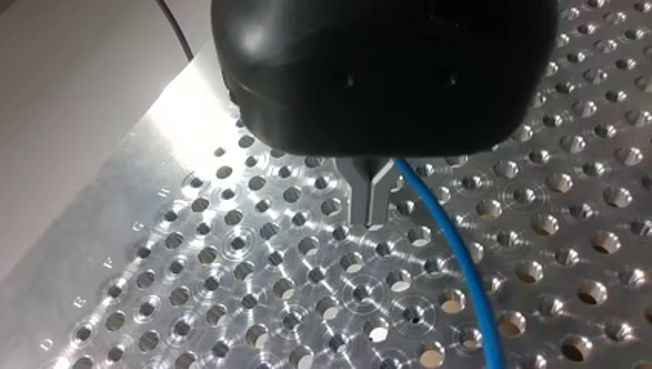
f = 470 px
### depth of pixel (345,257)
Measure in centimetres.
18.5 centimeters

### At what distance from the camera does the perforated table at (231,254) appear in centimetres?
19.8 centimeters

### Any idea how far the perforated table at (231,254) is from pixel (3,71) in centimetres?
26.6 centimeters

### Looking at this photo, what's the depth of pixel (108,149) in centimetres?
26.1 centimeters

